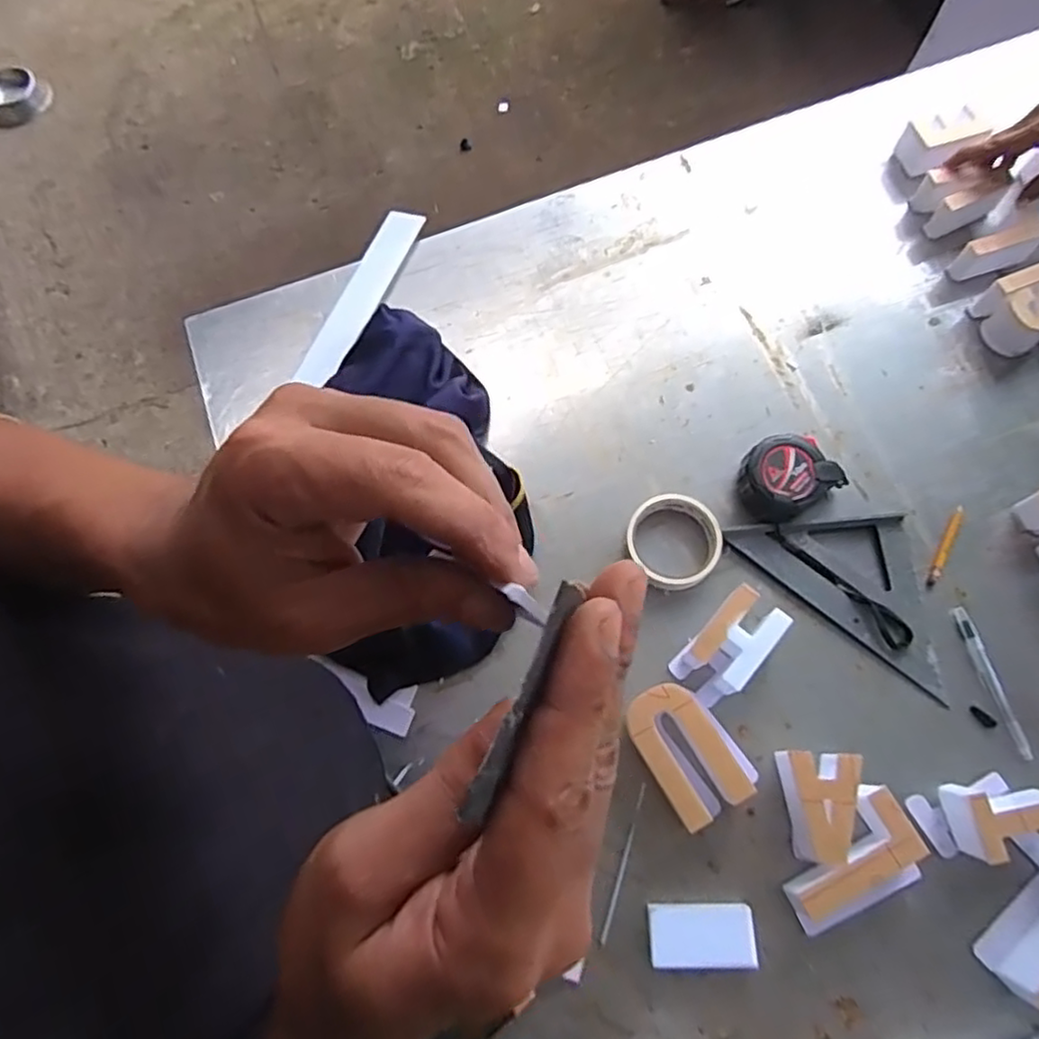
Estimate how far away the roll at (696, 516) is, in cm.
65.6
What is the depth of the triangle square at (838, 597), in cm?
63.8
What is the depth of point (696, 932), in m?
0.538
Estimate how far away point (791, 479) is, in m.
0.649
